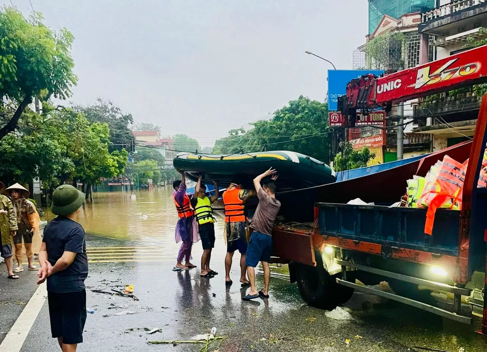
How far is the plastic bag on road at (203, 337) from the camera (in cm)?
433.2
